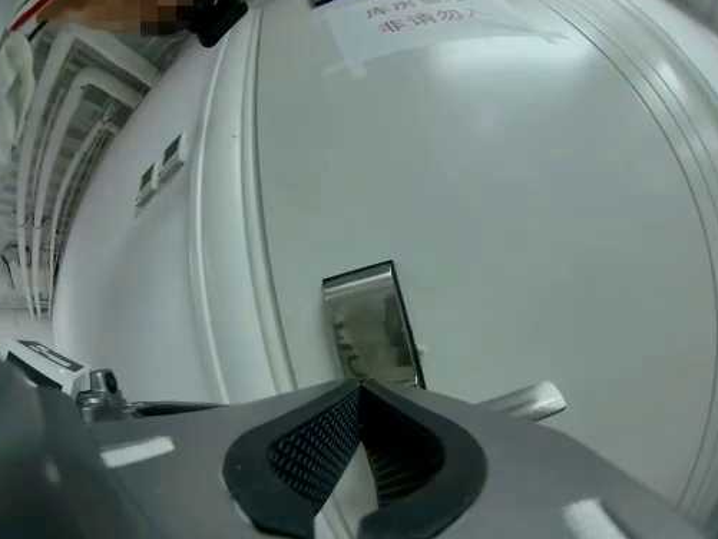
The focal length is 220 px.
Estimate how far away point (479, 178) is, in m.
0.17
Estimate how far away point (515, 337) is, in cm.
16.0
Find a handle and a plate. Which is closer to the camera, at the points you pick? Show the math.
Handle: pixel (528, 397), depth ≈ 10.6 cm
Plate: pixel (369, 318), depth ≈ 18.3 cm
Comparison: 10.6 < 18.3
Closer: handle
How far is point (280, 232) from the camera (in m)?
0.22
